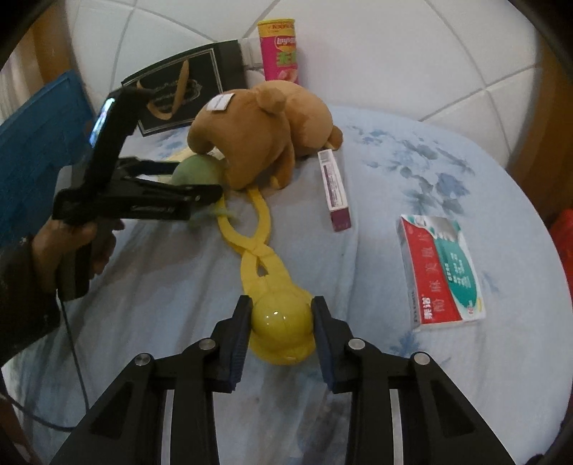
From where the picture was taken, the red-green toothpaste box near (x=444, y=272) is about 0.15 m away.
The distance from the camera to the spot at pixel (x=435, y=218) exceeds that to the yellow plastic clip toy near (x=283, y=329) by 0.08 m.
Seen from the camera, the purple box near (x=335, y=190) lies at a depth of 0.20 m.
